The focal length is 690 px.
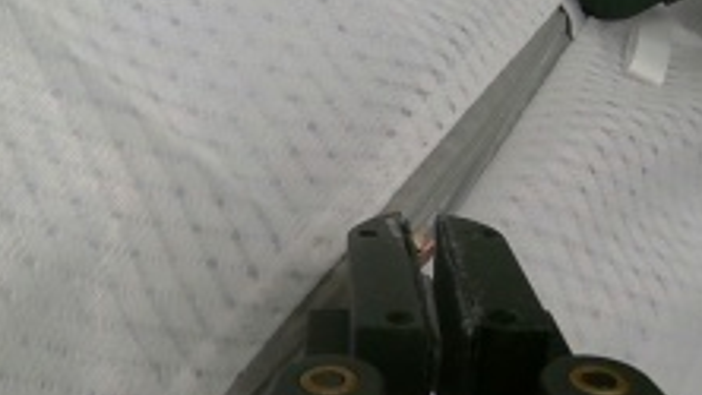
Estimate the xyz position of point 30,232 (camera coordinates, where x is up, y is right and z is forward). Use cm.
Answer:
(-0.6, -5.3, 11.3)

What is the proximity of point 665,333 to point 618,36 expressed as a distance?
89mm

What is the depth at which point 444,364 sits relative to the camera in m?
0.09

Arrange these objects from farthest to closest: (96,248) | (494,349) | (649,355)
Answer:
1. (649,355)
2. (96,248)
3. (494,349)

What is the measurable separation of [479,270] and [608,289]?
8.8 centimetres

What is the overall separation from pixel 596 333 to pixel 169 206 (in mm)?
101

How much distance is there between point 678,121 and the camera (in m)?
0.19

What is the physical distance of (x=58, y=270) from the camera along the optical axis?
11.4 centimetres

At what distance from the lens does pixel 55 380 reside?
10.3cm

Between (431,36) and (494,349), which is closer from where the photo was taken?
(494,349)

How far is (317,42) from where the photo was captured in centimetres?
15.3

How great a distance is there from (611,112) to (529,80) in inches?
0.95

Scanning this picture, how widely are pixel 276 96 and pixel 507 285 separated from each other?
7.4 centimetres

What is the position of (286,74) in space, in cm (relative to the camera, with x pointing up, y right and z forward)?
(2.5, -1.3, 14.6)

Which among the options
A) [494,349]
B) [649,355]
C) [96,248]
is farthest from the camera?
[649,355]

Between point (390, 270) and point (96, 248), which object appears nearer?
point (390, 270)

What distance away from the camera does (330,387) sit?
0.07 metres

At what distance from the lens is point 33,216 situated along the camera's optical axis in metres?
0.11

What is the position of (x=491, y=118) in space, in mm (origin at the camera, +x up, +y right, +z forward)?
(19, 35, 173)

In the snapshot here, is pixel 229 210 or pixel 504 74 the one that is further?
pixel 504 74

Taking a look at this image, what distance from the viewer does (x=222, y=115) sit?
0.14 m

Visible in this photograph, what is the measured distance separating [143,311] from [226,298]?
17 mm

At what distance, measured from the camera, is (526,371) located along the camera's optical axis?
0.07m
